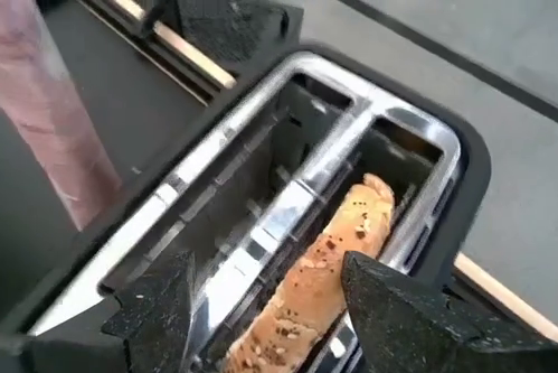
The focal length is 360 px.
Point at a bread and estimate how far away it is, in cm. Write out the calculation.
Position in the image: (268, 352)
Opposite edges: (287, 271), (340, 312)
Apparent size = sqrt((340 - 287)^2 + (312 - 271)^2) = 67 px
Real size ≈ 2.1 cm
Distance from the camera = focal length * real size / apparent size = 360 * 2.1 / 67 = 11.3 cm
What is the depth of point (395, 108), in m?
0.17
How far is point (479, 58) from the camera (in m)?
1.56
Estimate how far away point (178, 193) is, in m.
0.15
